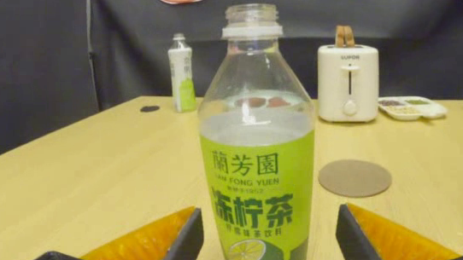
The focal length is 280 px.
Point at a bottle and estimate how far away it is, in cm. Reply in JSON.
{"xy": [255, 111], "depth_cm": 11.5}
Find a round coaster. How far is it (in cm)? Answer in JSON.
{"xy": [351, 177], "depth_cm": 31.4}
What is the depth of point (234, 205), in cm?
12.2
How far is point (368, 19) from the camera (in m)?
0.75
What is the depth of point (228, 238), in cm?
13.2
